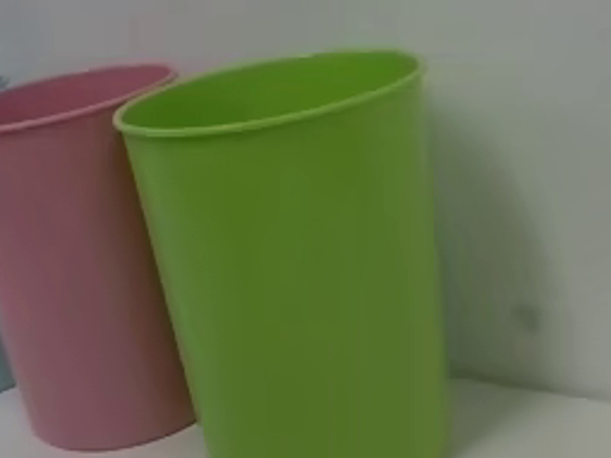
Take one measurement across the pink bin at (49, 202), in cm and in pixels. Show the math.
Real size ~ 26.7 cm
Edges: (46, 81), (116, 446)
Size in the image = sqrt((116 - 46)**2 + (446 - 81)**2) = 372 px
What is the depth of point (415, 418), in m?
0.523
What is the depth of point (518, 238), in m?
0.572
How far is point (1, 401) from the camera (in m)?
0.731
